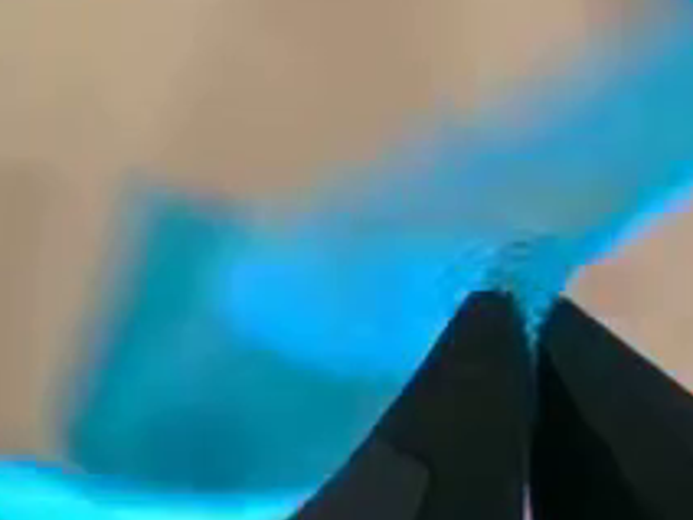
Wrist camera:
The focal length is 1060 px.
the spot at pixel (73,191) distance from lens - 51 cm
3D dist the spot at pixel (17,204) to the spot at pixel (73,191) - 3 cm
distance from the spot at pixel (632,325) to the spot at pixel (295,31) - 23 cm
